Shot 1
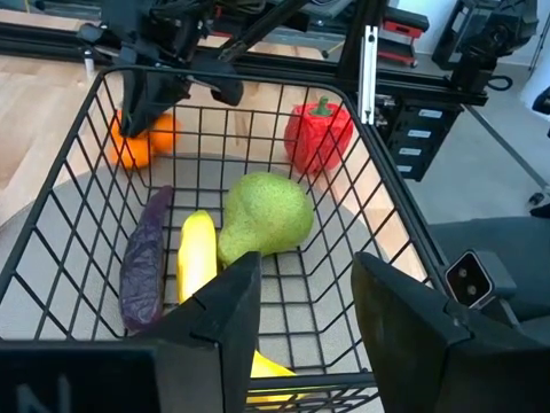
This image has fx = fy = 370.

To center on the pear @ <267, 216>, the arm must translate left.
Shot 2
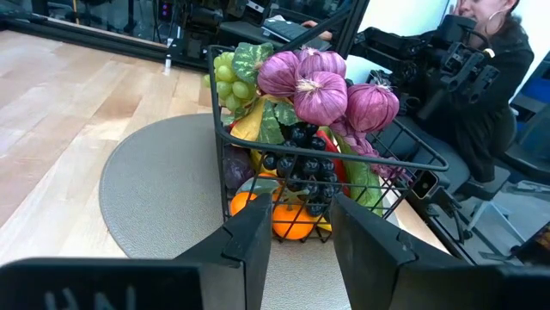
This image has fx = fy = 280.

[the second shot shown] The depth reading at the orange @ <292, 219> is 29 centimeters.
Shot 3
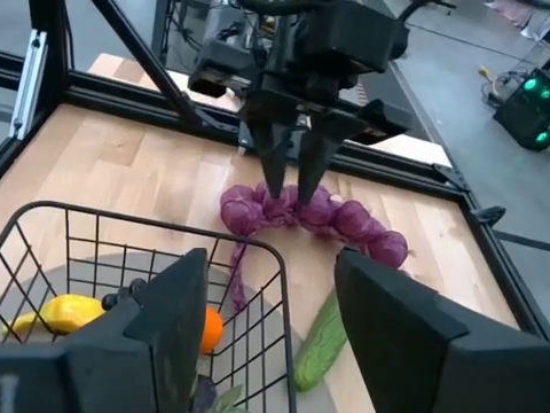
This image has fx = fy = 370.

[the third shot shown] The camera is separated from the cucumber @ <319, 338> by 39 centimeters.
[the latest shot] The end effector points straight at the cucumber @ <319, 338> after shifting 7 centimeters right and 21 centimeters down.
